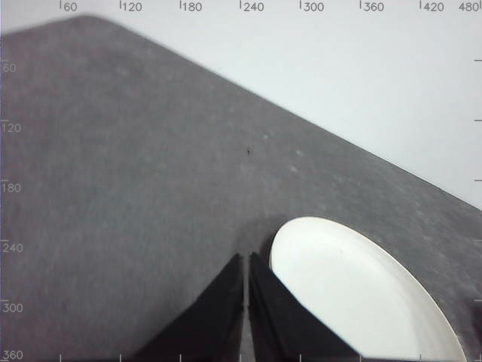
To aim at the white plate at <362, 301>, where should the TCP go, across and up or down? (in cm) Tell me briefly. Just 11.3 centimetres right and 15.8 centimetres down.
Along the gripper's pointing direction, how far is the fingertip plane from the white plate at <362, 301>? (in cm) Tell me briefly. Looks like 17.1 centimetres.
